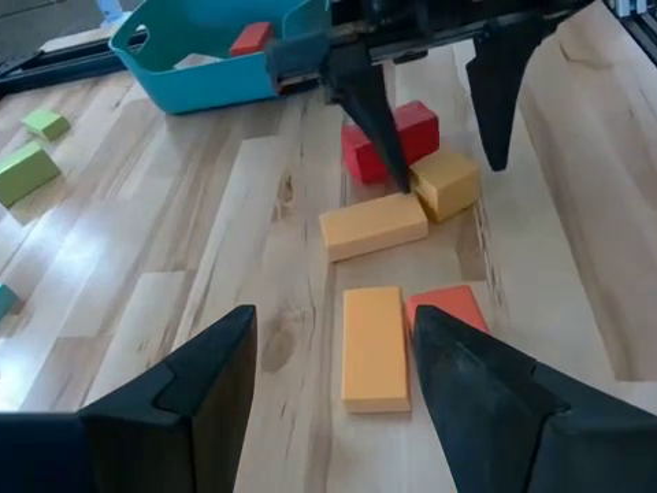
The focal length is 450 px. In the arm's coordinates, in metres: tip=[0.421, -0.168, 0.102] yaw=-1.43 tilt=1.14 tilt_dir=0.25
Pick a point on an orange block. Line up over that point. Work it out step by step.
Orange block: at (375, 347)
Going straight down, the gripper lands at: (387, 475)
Error right in the image ≈ 0.002 m
Error up in the image ≈ 0.051 m
Image right, in the arm's axes = (cos(yaw), sin(yaw)) = (cos(-1.43), sin(-1.43)) = (0.140, -0.990)
Image up, in the arm's axes = (-sin(yaw), cos(yaw)) = (0.990, 0.140)
Move = error right · image right + error up · image up = 0.002 · (0.140, -0.990) + 0.051 · (0.990, 0.140) = (0.051, 0.005) m
Target = tip + move = (0.421, -0.168) + (0.051, 0.005) = (0.472, -0.163) m
Length of the move = √(0.051² + 0.005²) = 0.051 m
Lined up already (within 0.02 m)? 0.051 ≥ 0.02, so no
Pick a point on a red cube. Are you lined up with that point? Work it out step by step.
Red cube: at (420, 130)
Going straight down, the gripper lands at: (387, 475)
Error right in the image ≈ 0.051 m
Error up in the image ≈ 0.193 m
Image right, in the arm's axes = (cos(yaw), sin(yaw)) = (cos(-1.43), sin(-1.43)) = (0.140, -0.990)
Image up, in the arm's axes = (-sin(yaw), cos(yaw)) = (0.990, 0.140)
Move = error right · image right + error up · image up = 0.051 · (0.140, -0.990) + 0.193 · (0.990, 0.140) = (0.198, -0.023) m
Target = tip + move = (0.421, -0.168) + (0.198, -0.023) = (0.619, -0.191) m
Length of the move = √(0.198² + (-0.023)²) = 0.199 m
Lined up (within 0.02 m)? 0.199 ≥ 0.02, so no
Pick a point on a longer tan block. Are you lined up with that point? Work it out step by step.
Longer tan block: at (372, 226)
Going straight down, the gripper lands at: (387, 475)
Error right in the image ≈ 0.010 m (measured parallel to the ground, though from here the point appears left of the landing spot)
Error up in the image ≈ 0.130 m
Image right, in the arm's axes = (cos(yaw), sin(yaw)) = (cos(-1.43), sin(-1.43)) = (0.140, -0.990)
Image up, in the arm's axes = (-sin(yaw), cos(yaw)) = (0.990, 0.140)
Move = error right · image right + error up · image up = 0.010 · (0.140, -0.990) + 0.130 · (0.990, 0.140) = (0.130, 0.008) m
Target = tip + move = (0.421, -0.168) + (0.130, 0.008) = (0.551, -0.160) m
Length of the move = √(0.130² + 0.008²) = 0.130 m
Lined up (within 0.02 m)? 0.130 ≥ 0.02, so no
